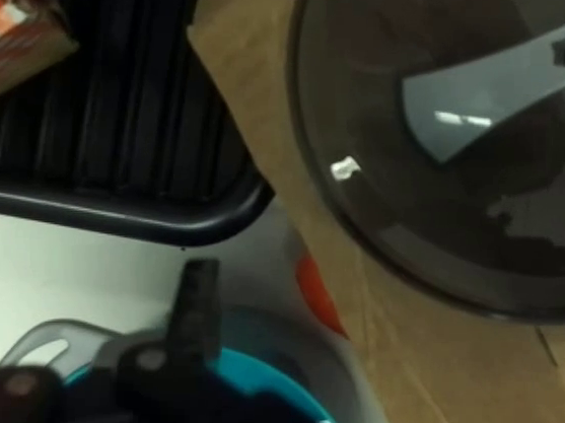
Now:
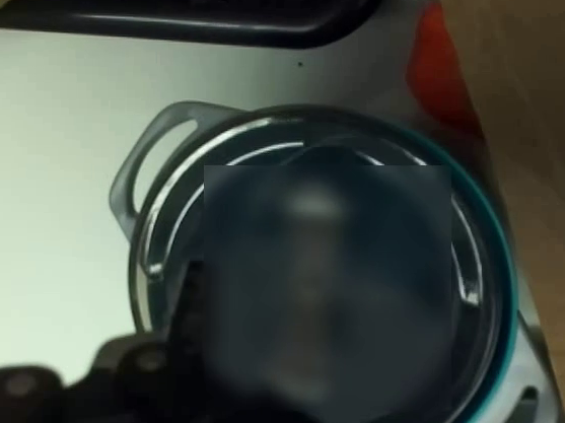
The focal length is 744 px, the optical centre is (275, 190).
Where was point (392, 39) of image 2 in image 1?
[273, 239]
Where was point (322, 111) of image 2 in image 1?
hidden
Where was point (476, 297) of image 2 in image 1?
out of view
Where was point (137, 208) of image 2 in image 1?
hidden
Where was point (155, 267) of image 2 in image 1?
out of view
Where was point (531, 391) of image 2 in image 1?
out of view
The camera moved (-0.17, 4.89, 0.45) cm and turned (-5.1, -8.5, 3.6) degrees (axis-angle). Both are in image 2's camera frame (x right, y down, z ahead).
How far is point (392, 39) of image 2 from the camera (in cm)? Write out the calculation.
Match in image 1: (273, 239)
Lens distortion: small
With the camera's turn undone = (273, 239) rotated by (5.1, 8.5, -3.6) degrees = (385, 169)
Parallax in y = 169 − 39 = 130 px
Pixels from centre = 169 − 190 = -21 px
Depth = (focal length × move down − pixels from centre × move ahead) ÷ parallax = (744 × 4.89 − (-21) × 0.45) ÷ 130 = (3638.16 − (-9.45)) ÷ 130 = 3647.61 ÷ 130 = 28.1 cm
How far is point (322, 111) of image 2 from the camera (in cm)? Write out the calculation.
Match in image 1: hidden, so can't triangulate
Depth by eye ≈ 22.2 cm
